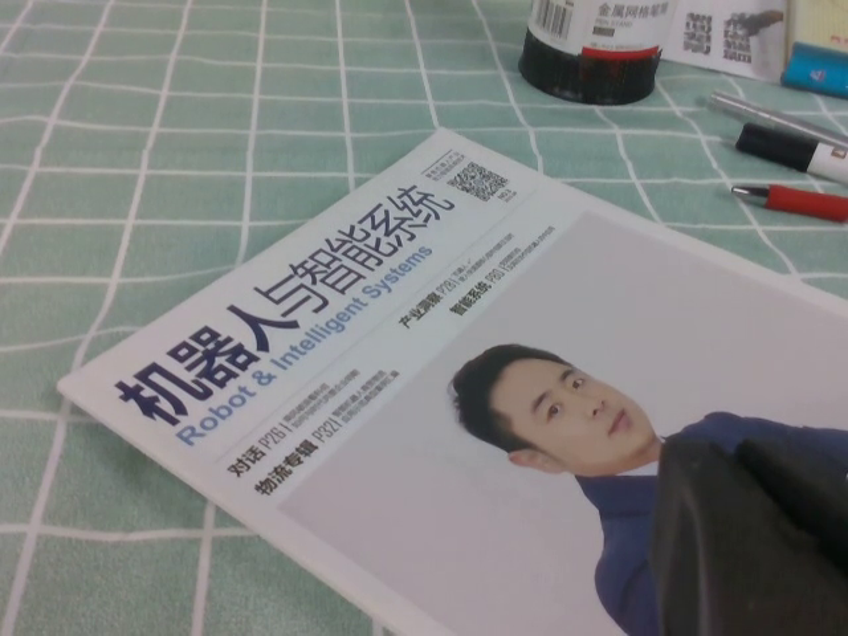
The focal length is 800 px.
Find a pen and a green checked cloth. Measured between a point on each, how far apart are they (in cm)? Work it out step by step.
Pen: at (802, 153), depth ≈ 42.7 cm
Green checked cloth: at (178, 131), depth ≈ 41.0 cm
Gap across the image ≈ 32.4 cm
Depth gap = 42.7 − 41.0 = 1.7 cm
Distance = √(gap across the image² + depth gap²) = √(32.4² + 1.7²) = 32.4 cm
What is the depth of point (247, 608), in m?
0.220
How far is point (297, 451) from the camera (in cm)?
24.9
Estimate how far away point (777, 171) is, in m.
0.430
